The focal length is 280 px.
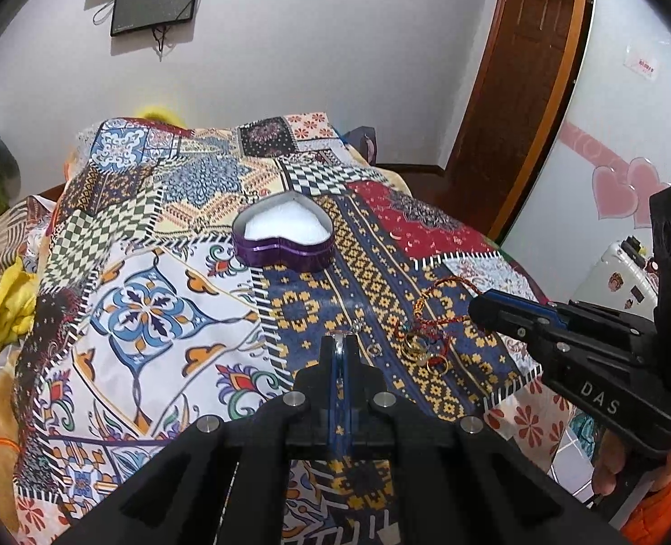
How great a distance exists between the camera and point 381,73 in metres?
1.336

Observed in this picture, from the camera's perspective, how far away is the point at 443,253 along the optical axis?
0.976ft

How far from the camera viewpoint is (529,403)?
17.6 cm

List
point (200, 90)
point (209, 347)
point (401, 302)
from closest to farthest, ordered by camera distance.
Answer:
point (209, 347) < point (401, 302) < point (200, 90)

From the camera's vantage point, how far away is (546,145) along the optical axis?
0.794m

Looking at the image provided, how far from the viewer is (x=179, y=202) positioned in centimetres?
30.0

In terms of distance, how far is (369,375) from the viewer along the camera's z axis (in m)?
0.094

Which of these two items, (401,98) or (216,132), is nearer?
(216,132)

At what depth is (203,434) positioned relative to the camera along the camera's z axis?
0.061m

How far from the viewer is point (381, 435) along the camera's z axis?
0.067 metres

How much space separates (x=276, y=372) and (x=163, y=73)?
142.4cm

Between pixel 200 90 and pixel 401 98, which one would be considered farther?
pixel 401 98

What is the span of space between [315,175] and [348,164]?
0.288 metres

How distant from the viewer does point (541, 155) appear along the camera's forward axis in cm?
82.7

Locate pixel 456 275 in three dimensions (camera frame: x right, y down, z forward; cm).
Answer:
(12.5, 0.3, 26.9)

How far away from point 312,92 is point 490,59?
1.343m

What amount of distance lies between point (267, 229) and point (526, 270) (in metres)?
1.208

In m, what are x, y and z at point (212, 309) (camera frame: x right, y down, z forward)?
(-0.103, 0.031, 0.216)

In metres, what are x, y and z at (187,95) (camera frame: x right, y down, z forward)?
(-0.717, -0.852, 1.003)

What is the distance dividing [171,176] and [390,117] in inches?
65.60

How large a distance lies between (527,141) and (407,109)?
831 mm

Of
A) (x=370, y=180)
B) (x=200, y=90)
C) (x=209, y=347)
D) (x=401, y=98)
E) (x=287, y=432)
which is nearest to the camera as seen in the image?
(x=287, y=432)

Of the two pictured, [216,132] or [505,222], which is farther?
[505,222]
